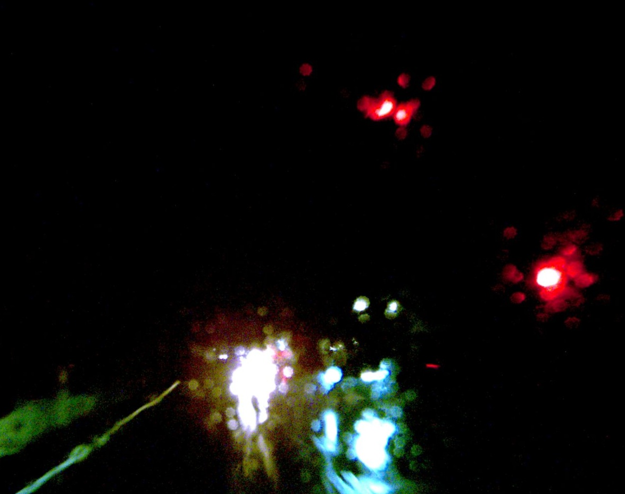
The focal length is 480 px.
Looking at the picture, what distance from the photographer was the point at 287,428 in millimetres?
9867

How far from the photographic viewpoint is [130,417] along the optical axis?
1094cm

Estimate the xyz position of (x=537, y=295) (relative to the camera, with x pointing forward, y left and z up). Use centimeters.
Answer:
(1138, -484, -111)

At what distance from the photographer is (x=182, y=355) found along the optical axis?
190 ft

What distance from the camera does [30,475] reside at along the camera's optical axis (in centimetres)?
547

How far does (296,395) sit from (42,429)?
4522cm

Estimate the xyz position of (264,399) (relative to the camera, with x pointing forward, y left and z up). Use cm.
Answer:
(1576, 155, -504)

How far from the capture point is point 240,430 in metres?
9.50

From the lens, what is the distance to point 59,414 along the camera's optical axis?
7.73 m

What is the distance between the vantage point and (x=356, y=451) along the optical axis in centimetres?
775

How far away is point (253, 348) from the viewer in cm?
4680

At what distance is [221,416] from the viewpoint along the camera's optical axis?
11792mm

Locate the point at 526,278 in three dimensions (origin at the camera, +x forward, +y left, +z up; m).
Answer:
(37.54, -15.10, -2.46)

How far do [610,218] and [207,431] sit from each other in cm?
958

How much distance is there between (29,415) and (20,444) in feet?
2.23
